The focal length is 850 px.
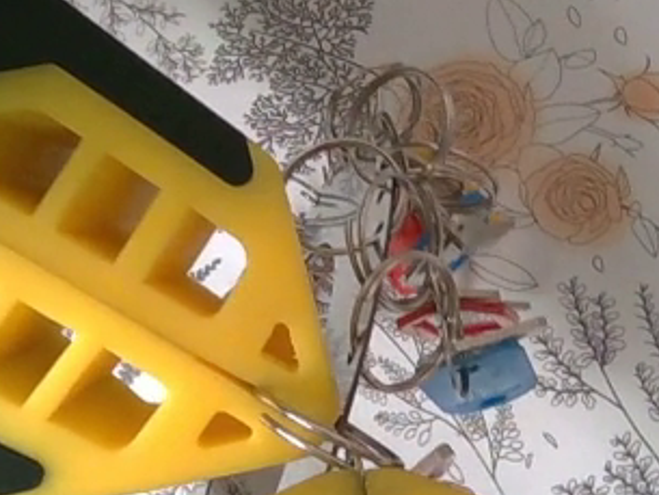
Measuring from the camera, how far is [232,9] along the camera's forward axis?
0.28 metres

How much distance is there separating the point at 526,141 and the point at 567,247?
0.04m

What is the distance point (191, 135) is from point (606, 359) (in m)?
0.17

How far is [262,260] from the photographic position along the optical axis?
0.11 meters

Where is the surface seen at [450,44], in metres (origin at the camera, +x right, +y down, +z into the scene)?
(0.039, -0.065, 0.265)

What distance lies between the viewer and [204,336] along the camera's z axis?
0.345 ft

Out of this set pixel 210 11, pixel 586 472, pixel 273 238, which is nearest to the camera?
pixel 273 238

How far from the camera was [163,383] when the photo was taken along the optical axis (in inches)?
4.09

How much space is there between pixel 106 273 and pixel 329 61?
0.19 metres

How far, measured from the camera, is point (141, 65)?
0.10 m

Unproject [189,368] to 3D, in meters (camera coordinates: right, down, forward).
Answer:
(-0.017, 0.015, 0.105)

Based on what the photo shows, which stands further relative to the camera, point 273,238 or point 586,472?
point 586,472

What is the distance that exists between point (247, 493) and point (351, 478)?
0.541ft

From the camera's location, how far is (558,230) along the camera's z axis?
0.24m

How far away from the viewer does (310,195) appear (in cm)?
26.3

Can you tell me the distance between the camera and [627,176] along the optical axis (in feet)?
0.80

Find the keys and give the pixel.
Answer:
[446,299]

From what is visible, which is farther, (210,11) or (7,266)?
(210,11)
